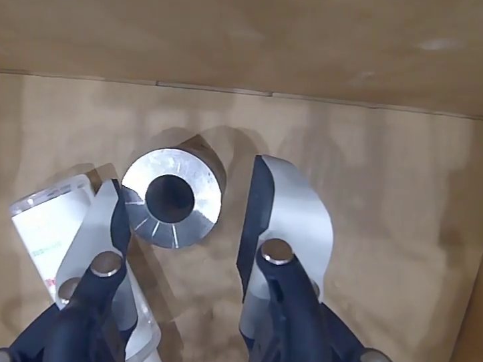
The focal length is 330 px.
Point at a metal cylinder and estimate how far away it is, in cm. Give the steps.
Pixel: (172, 188)
Edges: (161, 148), (191, 244)
Apparent size = sqrt((191 - 161)^2 + (244 - 148)^2) = 101 px
True size: about 3.6 cm
Distance = focal length * true size / apparent size = 330 * 3.6 / 101 = 11.8 cm
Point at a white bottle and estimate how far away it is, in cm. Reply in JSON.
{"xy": [47, 218], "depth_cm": 14.9}
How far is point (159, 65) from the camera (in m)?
0.134
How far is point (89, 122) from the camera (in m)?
0.179
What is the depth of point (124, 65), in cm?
13.8
